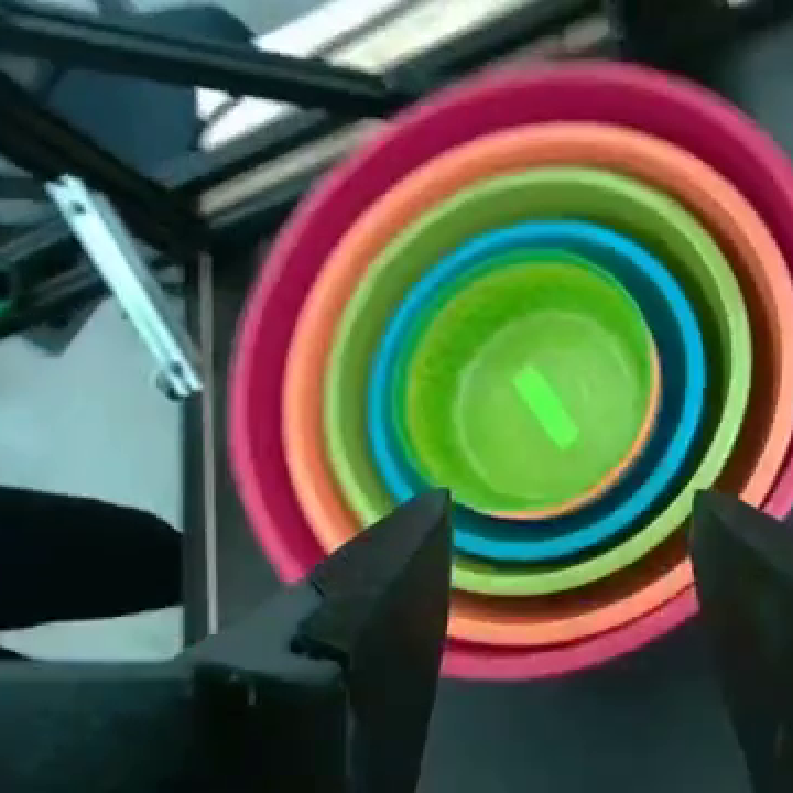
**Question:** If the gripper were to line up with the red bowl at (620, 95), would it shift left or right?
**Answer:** Right!

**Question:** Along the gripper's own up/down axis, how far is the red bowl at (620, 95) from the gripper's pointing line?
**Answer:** You need 7.1 cm up.

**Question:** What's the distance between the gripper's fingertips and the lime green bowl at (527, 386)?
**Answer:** It's 23.8 cm.

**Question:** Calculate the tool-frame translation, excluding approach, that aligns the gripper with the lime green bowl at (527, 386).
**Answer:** Go 0.6 cm right and 6.0 cm down.

